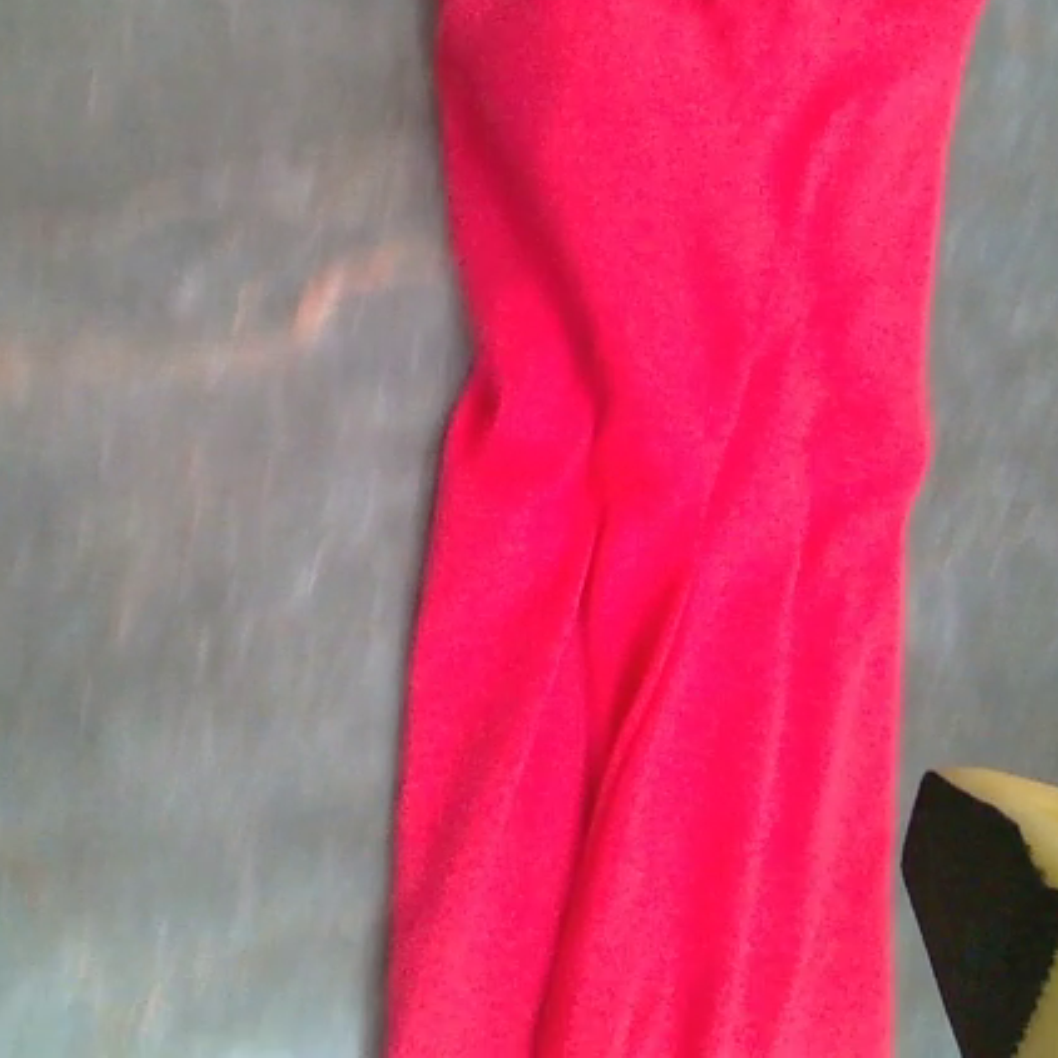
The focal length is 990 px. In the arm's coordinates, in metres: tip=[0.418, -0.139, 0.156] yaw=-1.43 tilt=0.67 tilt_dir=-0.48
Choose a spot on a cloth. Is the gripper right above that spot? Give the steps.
Cloth: at (700, 53)
Spot straight below the gripper: (164, 661)
Error right in the image ~ 0.121 m
Error up in the image ~ 0.144 m
Image right, in the arm's axes = (cos(yaw), sin(yaw)) = (cos(-1.43), sin(-1.43)) = (0.140, -0.990)
Image up, in the arm's axes = (-sin(yaw), cos(yaw)) = (0.990, 0.140)
Move = error right * image right + error up * image up = 0.121 * (0.140, -0.990) + 0.144 * (0.990, 0.140) = (0.160, -0.100) m
Target = tip + move = (0.418, -0.139) + (0.160, -0.100) = (0.578, -0.239) m
Length of the move = sqrt(0.160**2 + (-0.100)**2) = 0.189 m
Lined up (within 0.02 m)? 0.189 >= 0.02, so no
